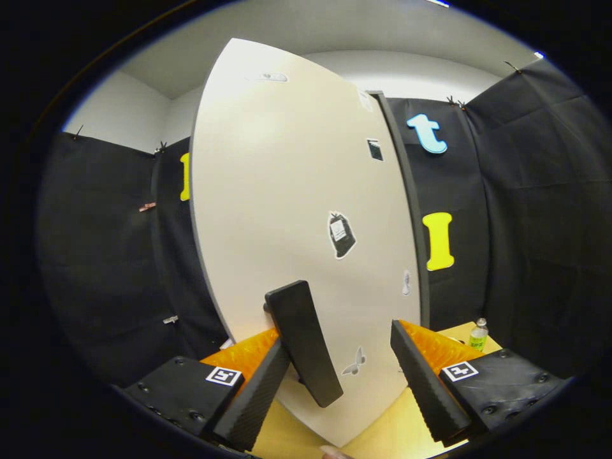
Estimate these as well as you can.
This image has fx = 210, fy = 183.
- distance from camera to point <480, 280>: 70.6cm
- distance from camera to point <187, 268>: 89.3cm
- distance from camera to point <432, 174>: 75.7cm
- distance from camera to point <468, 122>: 66.5cm
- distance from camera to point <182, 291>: 90.4cm
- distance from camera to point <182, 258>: 90.0cm
